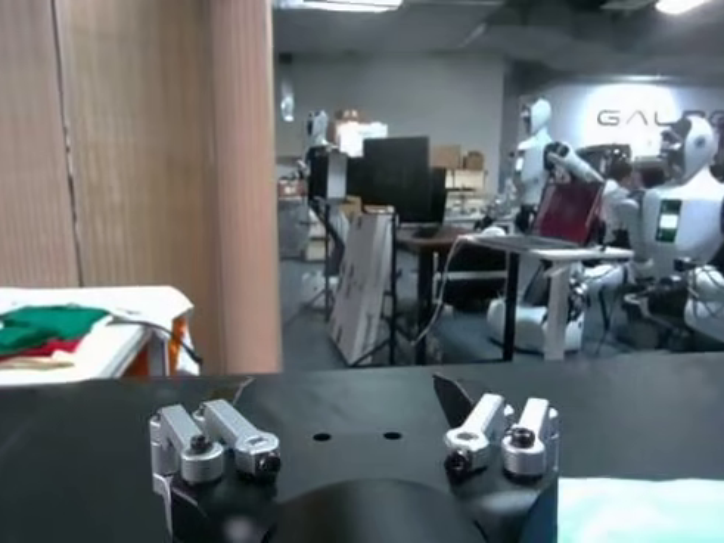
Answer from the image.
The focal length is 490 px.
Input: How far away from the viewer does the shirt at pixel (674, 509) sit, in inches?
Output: 14 in.
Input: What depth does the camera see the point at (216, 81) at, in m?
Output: 1.62 m.
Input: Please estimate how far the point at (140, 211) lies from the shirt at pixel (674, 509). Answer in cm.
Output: 167 cm.
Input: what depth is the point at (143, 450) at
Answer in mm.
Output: 447 mm.
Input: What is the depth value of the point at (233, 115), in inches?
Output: 62 in.
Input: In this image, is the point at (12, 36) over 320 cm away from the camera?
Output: No.
